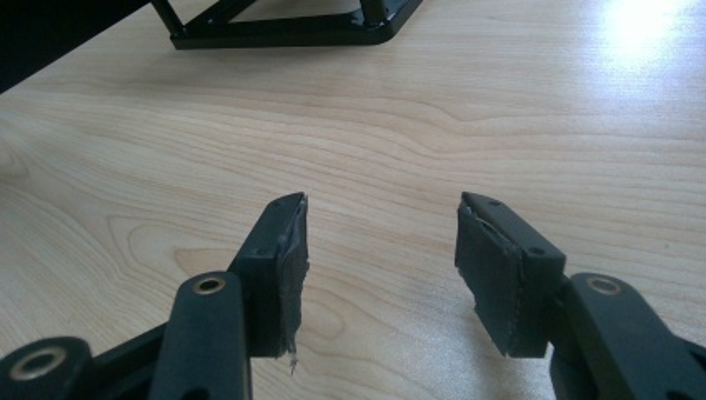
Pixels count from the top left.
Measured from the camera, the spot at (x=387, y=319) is five inches away.
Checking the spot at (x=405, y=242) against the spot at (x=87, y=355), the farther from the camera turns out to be the spot at (x=405, y=242).
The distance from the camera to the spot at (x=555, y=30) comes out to nine inches.
